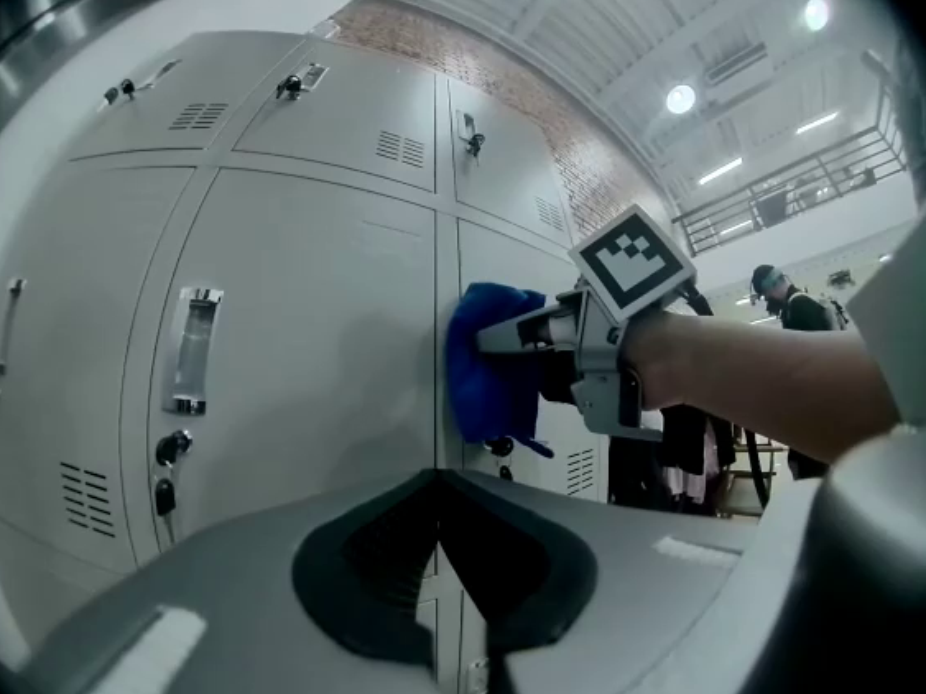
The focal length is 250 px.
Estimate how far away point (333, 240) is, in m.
0.23
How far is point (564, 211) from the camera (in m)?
0.45
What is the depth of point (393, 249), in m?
0.26
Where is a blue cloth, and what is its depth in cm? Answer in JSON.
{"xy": [492, 388], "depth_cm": 23.3}
